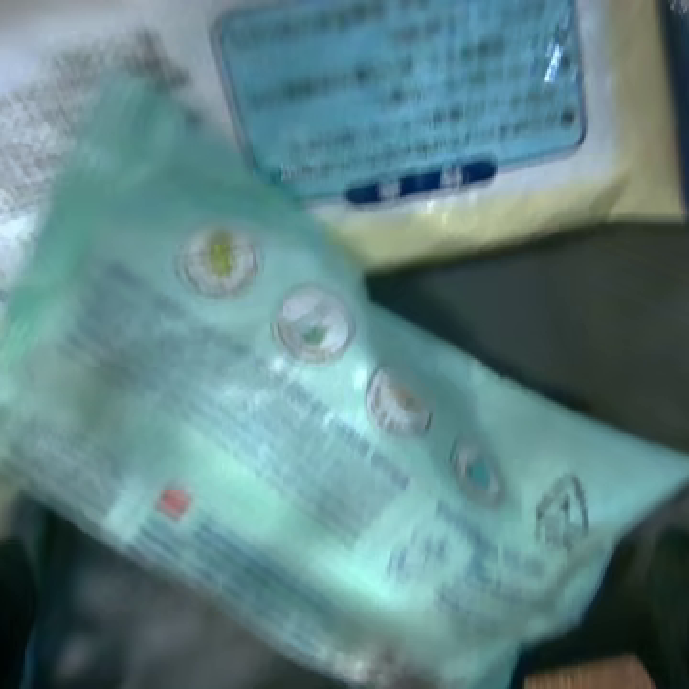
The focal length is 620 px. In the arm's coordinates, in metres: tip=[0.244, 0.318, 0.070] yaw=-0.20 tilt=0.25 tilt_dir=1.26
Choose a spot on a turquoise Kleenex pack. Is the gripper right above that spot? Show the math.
Turquoise Kleenex pack: pixel (274, 441)
Spot straight below the gripper: (339, 518)
Gap right in the picture ≈ -0.012 m
Gap up in the picture ≈ 0.014 m
Picture right, in the arm's axes = (cos(yaw), sin(yaw)) = (cos(-0.20), sin(-0.20)) = (0.980, -0.199)
Picture up, in the arm's axes = (-sin(yaw), cos(yaw)) = (0.199, 0.980)
Move = gap right × picture right + gap up × picture up = -0.012 × (0.980, -0.199) + 0.014 × (0.199, 0.980) = (-0.009, 0.016) m
New position = tip + move = (0.244, 0.318) + (-0.009, 0.016) = (0.235, 0.334) m
Length of the move = √((-0.009)² + 0.016²) = 0.018 m
Lined up (within 0.02 m)? 0.018 < 0.02, so yes
